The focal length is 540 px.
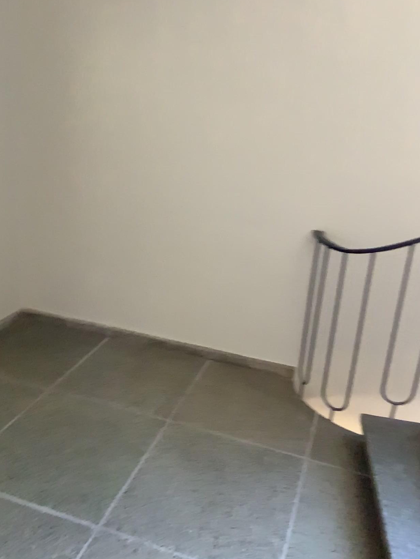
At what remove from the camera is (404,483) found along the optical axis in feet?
7.28

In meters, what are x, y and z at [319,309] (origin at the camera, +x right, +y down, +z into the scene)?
(0.61, 0.16, 3.04)

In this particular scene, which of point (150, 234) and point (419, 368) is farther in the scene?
point (150, 234)

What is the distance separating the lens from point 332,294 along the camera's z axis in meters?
3.00

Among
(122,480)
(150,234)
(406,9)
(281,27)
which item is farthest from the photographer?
(150,234)

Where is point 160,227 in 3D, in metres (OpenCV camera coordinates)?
(-0.29, -0.31, 3.18)

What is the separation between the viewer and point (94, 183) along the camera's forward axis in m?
3.22

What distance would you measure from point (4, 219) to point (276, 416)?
1.99 metres

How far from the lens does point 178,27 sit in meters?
2.79

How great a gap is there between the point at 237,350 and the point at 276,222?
825 mm

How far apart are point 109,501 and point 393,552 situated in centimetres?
106

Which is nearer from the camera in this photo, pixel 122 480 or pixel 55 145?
pixel 122 480

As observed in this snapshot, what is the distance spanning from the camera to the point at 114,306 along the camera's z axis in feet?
11.3

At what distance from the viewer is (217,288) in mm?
3202

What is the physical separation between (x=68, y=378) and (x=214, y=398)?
2.64 feet

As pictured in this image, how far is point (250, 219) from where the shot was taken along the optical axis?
3.01 meters

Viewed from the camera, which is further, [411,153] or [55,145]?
[55,145]

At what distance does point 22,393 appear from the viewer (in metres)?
2.79

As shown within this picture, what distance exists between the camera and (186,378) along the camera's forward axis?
10.2 ft

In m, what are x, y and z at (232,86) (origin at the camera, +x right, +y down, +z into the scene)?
(0.12, -1.01, 2.81)

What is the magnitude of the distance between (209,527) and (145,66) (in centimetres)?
227

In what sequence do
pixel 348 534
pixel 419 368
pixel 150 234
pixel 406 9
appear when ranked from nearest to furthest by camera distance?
1. pixel 348 534
2. pixel 406 9
3. pixel 419 368
4. pixel 150 234

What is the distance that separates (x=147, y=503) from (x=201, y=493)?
226 millimetres
